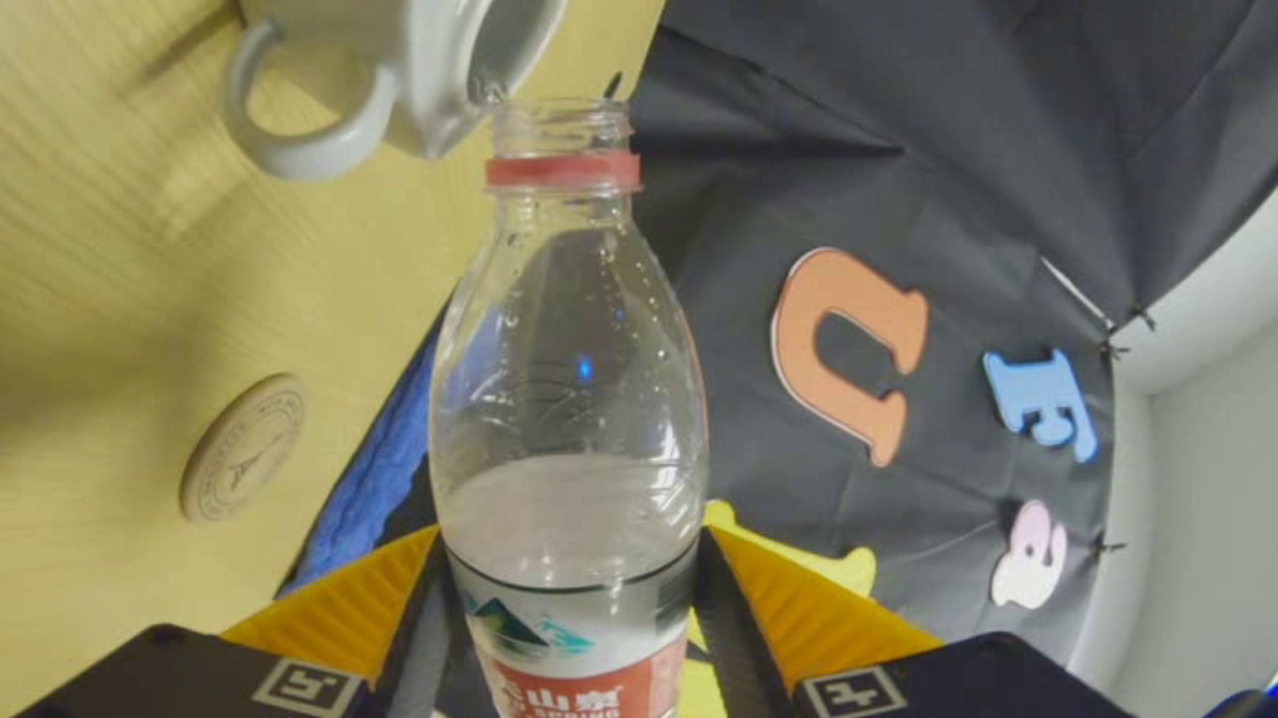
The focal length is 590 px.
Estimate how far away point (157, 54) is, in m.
0.117
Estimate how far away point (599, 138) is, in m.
0.106
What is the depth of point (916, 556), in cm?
69.7
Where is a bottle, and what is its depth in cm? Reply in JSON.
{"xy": [569, 383], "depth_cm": 10.4}
